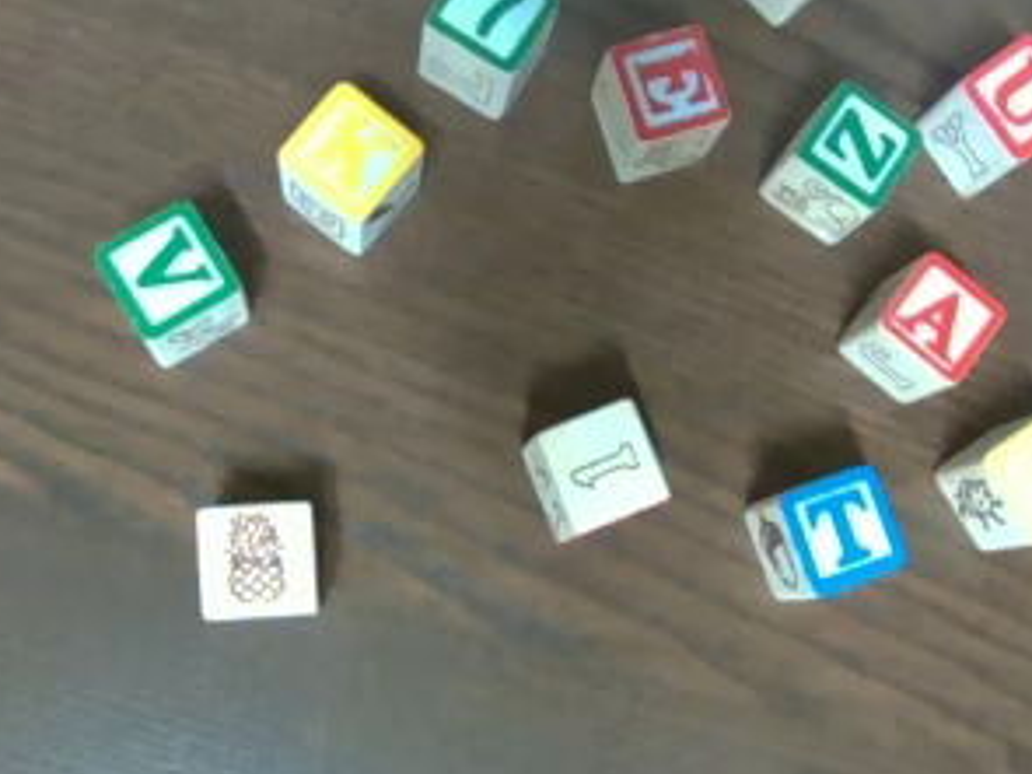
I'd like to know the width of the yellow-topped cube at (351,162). 3.5 cm
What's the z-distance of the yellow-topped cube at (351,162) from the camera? 31.3 cm
